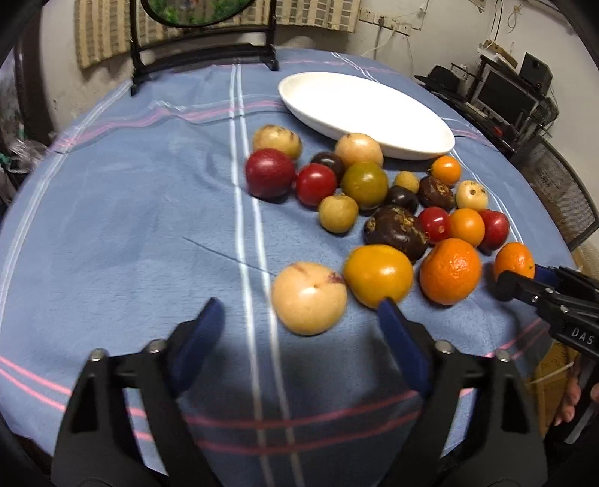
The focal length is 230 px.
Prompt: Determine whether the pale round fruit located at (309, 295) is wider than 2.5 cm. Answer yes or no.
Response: Yes.

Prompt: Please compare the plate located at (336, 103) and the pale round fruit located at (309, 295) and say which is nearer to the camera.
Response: The pale round fruit.

